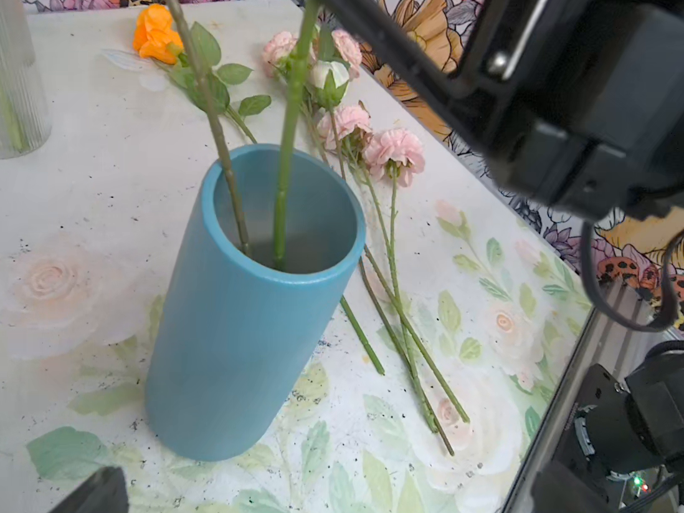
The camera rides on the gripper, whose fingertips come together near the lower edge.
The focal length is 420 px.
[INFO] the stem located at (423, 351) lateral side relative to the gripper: right
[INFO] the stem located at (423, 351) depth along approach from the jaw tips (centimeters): 26.9
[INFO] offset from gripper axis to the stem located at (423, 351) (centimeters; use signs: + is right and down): [8.9, 18.0]
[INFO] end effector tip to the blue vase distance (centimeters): 8.4
